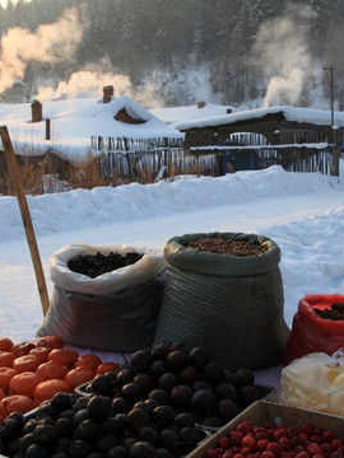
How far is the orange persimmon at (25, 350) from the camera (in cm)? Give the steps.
Edges: (12, 353), (35, 344)
Real size ≈ 12.1 cm
Apparent size = √((35 - 12)² + (353 - 344)²) = 25 px
Focal length ≈ 560 px
Depth = focal length · real size / apparent size = 560 · 12.1 / 25 = 271.0 cm
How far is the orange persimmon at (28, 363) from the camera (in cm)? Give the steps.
Edges: (12, 365), (41, 362)
Real size ≈ 13.4 cm
Apparent size = √((41 - 12)² + (365 - 362)²) = 29 px
Depth = focal length · real size / apparent size = 560 · 13.4 / 29 = 258.8 cm
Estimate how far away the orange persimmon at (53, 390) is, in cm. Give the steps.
Edges: (33, 399), (68, 384)
Real size ≈ 15.6 cm
Apparent size = √((68 - 33)² + (399 - 384)²) = 38 px
Depth = focal length · real size / apparent size = 560 · 15.6 / 38 = 229.9 cm
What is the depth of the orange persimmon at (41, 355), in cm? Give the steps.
Edges: (28, 353), (49, 353)
Real size ≈ 10.2 cm
Apparent size = 49 - 28 = 21 px
Depth = focal length · real size / apparent size = 560 · 10.2 / 21 = 272.0 cm
